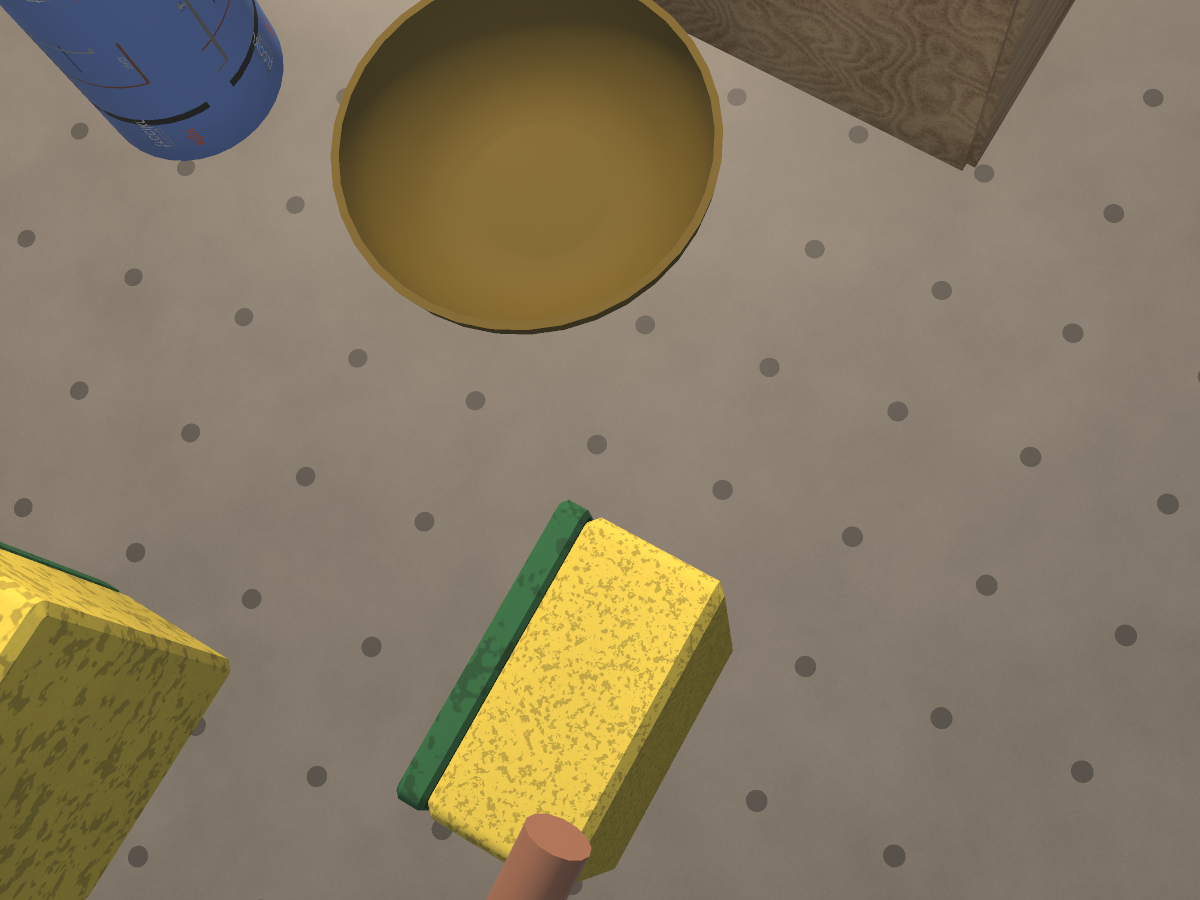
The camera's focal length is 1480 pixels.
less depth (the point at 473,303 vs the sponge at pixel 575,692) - the sponge at pixel 575,692
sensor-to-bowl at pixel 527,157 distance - 22.5 inches
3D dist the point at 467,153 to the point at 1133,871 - 13.9 inches
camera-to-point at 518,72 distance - 22.5 inches
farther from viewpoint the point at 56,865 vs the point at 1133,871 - the point at 1133,871
